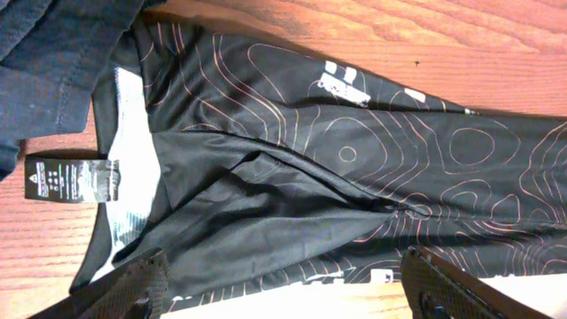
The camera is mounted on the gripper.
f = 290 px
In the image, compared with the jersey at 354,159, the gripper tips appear lower.
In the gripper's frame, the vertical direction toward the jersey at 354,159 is down.
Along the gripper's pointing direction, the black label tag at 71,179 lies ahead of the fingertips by 9.5 cm.
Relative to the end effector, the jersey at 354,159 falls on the right.
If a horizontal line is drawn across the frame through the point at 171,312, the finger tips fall above it.
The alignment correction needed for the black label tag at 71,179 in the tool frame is 14.3 cm to the left and 2.4 cm down.
